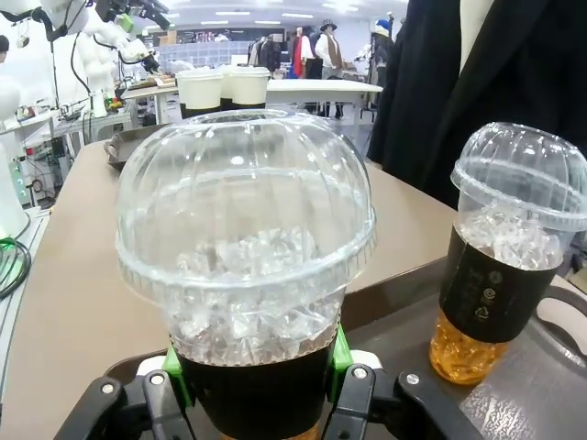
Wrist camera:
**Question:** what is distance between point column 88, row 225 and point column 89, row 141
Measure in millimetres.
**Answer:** 2139

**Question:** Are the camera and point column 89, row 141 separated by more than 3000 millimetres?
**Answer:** No.

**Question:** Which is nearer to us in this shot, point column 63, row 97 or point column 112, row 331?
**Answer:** point column 112, row 331

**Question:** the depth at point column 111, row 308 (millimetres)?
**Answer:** 278

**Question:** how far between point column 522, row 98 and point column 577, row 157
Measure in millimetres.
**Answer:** 354

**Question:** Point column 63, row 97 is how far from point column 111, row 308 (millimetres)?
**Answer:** 2658

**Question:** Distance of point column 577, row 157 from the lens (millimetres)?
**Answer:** 126

